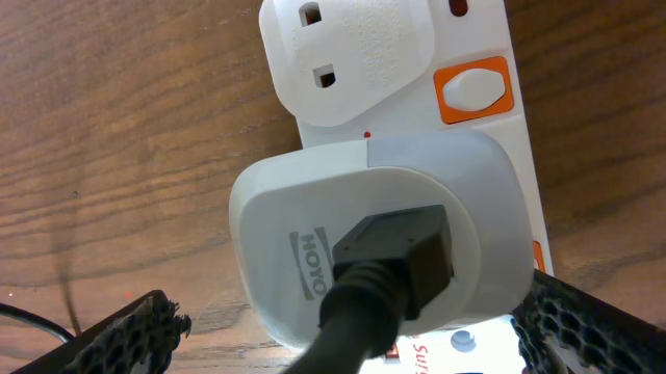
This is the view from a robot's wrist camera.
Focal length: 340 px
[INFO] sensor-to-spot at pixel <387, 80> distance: 9.4 cm
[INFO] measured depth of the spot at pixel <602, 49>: 10.4 cm
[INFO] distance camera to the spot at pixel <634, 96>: 10.3 cm
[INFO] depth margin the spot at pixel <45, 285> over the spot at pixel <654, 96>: 8.3 cm
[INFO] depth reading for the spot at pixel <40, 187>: 17.5 cm
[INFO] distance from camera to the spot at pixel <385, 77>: 9.4 cm
